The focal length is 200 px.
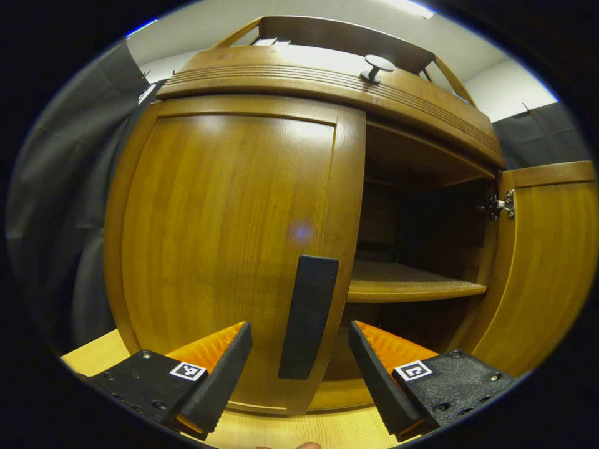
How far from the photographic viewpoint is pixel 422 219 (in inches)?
17.22

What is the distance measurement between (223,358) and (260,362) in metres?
0.131

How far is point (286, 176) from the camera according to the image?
18.3 centimetres

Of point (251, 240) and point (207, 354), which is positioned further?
point (251, 240)

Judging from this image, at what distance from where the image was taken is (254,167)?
0.179m

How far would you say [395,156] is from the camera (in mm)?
293

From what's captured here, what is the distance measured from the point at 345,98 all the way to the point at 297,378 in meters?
0.353

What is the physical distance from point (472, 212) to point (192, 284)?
1.494ft

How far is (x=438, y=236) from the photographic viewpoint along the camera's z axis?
0.367 metres

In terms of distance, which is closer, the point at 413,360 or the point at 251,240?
the point at 413,360

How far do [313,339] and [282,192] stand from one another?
0.157m

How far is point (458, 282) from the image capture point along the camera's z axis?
0.787 ft

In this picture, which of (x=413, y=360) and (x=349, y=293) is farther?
(x=349, y=293)

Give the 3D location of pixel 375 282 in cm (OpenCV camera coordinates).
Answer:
(9.7, 8.3, 23.1)

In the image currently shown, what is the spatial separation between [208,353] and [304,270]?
0.103m

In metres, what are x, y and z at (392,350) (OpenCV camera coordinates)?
(0.056, 0.086, 0.088)

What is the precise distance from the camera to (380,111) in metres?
0.190

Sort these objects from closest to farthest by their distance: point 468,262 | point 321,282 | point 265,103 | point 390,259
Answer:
point 321,282 < point 265,103 < point 468,262 < point 390,259

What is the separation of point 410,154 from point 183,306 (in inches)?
15.20

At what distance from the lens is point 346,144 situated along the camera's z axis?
7.38 inches

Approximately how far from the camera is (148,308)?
16.3 centimetres

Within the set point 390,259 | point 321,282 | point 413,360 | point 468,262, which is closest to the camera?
point 413,360

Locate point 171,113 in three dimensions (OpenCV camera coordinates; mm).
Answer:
(-154, -153, 166)
